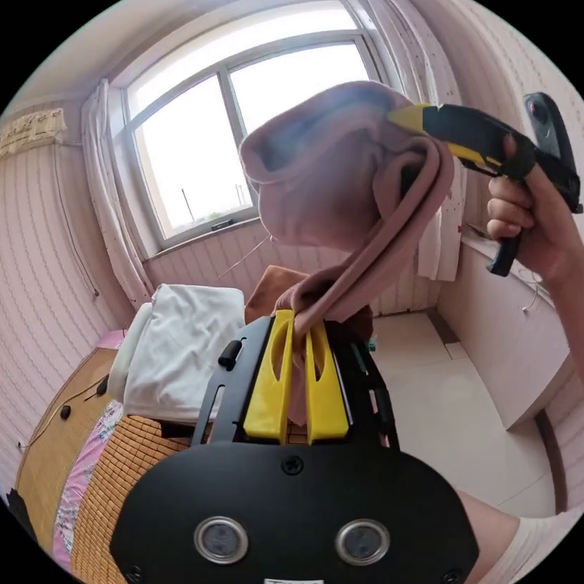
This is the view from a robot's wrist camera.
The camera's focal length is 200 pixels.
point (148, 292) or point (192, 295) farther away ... point (148, 292)
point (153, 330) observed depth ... 48.4 centimeters
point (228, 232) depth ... 158.3 centimeters
